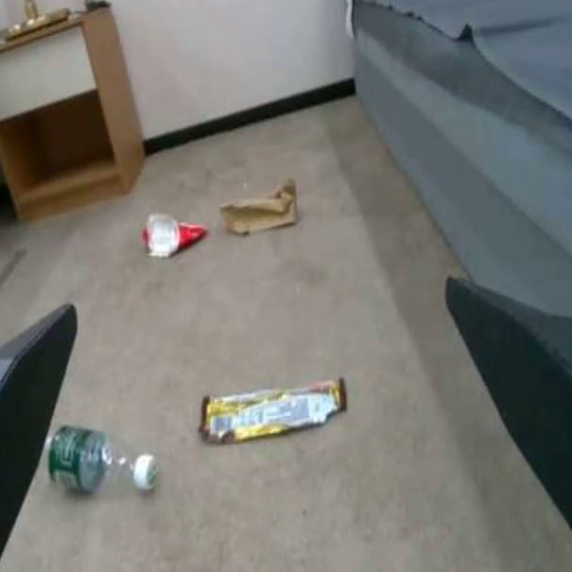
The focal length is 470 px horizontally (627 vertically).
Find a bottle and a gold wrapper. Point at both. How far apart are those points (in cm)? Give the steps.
Bottle: pixel (82, 459), depth: about 61.1 cm
Gold wrapper: pixel (268, 411), depth: about 65.8 cm
Difference in the image plane: about 25.0 cm
Depth difference = 65.8 - 61.1 = 4.7 cm
Total distance = sqrt(difference in the image plane^2 + depth difference^2) = sqrt(25.0^2 + 4.7^2) = 25.4 cm
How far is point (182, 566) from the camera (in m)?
0.520
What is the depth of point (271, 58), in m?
1.697
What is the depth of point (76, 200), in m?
1.569
